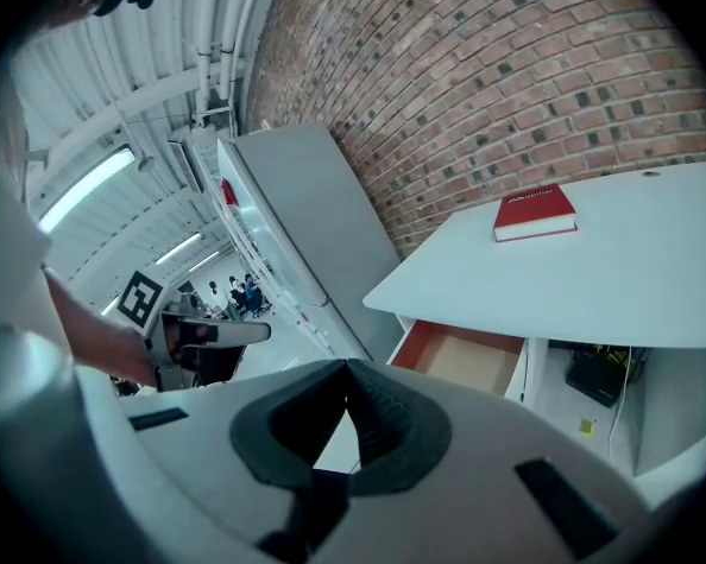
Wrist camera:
- Between the drawer @ (473, 359) and the surface at (243, 272), what's the distance?
A) 5.11 m
B) 8.91 m
- A)
- The surface at (432, 261) from the surface at (310, 391), distance?
A) 1.94 m
B) 0.44 m
C) 0.92 m
D) 0.21 m
- B)
- need distance the surface at (188, 214) to the surface at (196, 238)
A) 0.57 m
B) 1.07 m
C) 0.31 m
D) 2.00 m
- A)
- Please report the distance between the lens and the drawer @ (473, 359).
A) 0.39 m
B) 0.69 m
C) 0.22 m
D) 0.12 m
- A)
